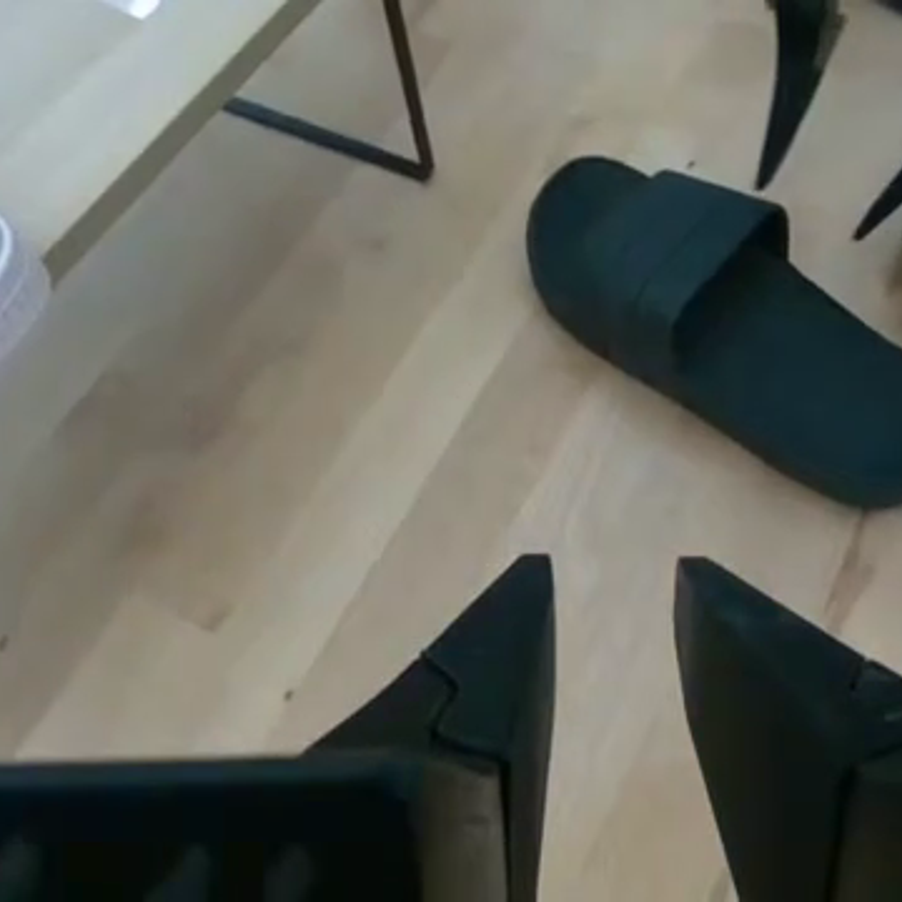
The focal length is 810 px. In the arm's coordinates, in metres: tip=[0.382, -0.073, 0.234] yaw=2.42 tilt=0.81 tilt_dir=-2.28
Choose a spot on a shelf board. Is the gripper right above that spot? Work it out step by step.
Shelf board: pixel (68, 101)
Going straight down, the gripper lands at: (586, 775)
Offset right in the picture ≈ -0.193 m
Offset up in the picture ≈ 0.226 m
Picture right, in the arm's axes = (cos(yaw), sin(yaw)) = (cos(2.42), sin(2.42)) = (-0.751, 0.661)
Picture up, in the arm's axes = (-sin(yaw), cos(yaw)) = (-0.661, -0.751)
Move = offset right × picture right + offset up × picture up = -0.193 × (-0.751, 0.661) + 0.226 × (-0.661, -0.751) = (-0.004, -0.297) m
New position = tip + move = (0.382, -0.073) + (-0.004, -0.297) = (0.378, -0.370) m
Length of the move = √((-0.004)² + (-0.297)²) = 0.297 m
Lined up (within 0.02 m)? 0.297 ≥ 0.02, so no
